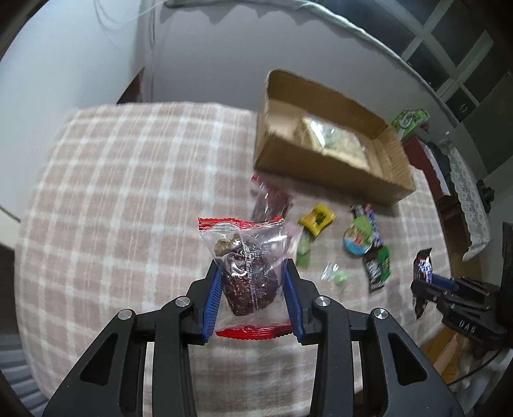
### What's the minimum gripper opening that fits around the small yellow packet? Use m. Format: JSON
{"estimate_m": 0.025}

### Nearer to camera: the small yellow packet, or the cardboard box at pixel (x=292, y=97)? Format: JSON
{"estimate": "small yellow packet"}

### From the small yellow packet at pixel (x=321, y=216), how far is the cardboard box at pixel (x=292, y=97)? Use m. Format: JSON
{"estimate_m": 0.211}

